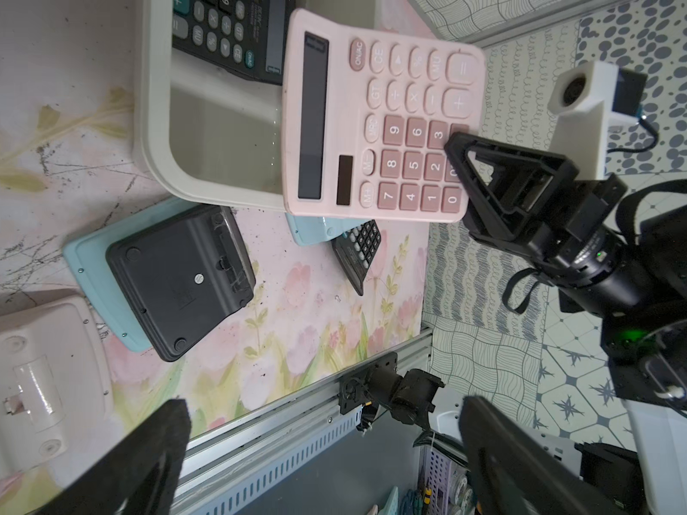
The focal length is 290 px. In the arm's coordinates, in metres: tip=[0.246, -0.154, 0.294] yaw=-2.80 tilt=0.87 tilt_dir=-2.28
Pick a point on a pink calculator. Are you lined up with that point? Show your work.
Pink calculator: at (378, 120)
Where the gripper would land if lowered vertically: (138, 299)
Gap right in the image ≈ 0.111 m
Gap up in the image ≈ 0.127 m
Image right, in the arm's axes = (cos(yaw), sin(yaw)) = (cos(-2.80), sin(-2.80)) = (-0.942, -0.335)
Image up, in the arm's axes = (-sin(yaw), cos(yaw)) = (0.335, -0.942)
Move = gap right · image right + gap up · image up = 0.111 · (-0.942, -0.335) + 0.127 · (0.335, -0.942) = (-0.062, -0.157) m
Target = tip + move = (0.246, -0.154) + (-0.062, -0.157) = (0.184, -0.311) m
Distance to move = √((-0.062)² + (-0.157)²) = 0.169 m
Lined up (within 0.02 m)? 0.169 ≥ 0.02, so no
